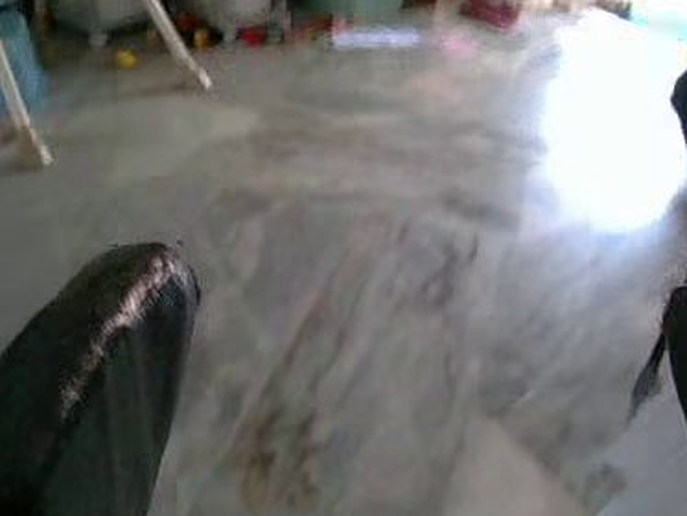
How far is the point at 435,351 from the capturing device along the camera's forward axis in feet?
3.96

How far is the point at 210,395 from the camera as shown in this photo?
1100 millimetres

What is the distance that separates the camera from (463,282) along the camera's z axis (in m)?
1.35

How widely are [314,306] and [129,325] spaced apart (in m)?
1.20

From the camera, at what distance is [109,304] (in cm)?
7.9

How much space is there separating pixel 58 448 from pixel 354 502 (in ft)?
3.14

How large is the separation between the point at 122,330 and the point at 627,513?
1.04 m

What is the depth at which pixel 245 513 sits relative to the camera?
94.7 centimetres

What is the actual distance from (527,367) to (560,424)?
11.9cm

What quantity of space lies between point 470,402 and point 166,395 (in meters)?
1.07

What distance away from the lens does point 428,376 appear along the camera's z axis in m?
1.16

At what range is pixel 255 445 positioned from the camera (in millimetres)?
1032

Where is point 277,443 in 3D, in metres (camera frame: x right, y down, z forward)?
(-0.092, 0.258, 1.038)

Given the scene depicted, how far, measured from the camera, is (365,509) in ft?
3.16

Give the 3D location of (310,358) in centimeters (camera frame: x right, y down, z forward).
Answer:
(-5.1, 15.8, 117.3)

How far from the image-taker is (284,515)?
948 mm

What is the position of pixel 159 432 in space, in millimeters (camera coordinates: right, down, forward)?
(-22, 21, 88)
